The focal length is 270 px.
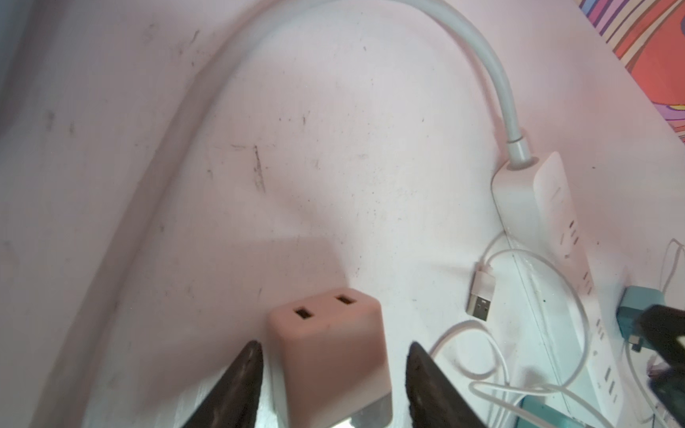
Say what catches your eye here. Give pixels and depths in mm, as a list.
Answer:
- pink charger (328, 367): 92 mm

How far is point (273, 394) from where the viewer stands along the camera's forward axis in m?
0.105

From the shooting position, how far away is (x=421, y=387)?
8.1cm

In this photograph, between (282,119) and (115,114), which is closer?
(115,114)

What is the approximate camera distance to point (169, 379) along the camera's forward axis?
87 mm

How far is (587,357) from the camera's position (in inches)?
7.87

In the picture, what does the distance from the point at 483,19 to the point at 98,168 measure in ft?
0.711

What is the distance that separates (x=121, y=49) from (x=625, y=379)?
1.622 ft

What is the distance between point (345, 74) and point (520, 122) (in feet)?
0.487

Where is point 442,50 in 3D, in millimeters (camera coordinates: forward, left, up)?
(152, -57, 88)

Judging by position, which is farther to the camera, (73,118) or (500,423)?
(500,423)

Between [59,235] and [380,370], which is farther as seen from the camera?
[380,370]

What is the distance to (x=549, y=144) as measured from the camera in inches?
8.56

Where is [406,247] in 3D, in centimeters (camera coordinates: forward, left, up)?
(14.0, -3.3, -1.6)

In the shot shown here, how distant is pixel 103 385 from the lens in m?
0.078

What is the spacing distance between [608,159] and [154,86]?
38.8 centimetres

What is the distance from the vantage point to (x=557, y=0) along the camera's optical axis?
0.735 feet

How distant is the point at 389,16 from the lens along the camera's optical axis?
131 mm
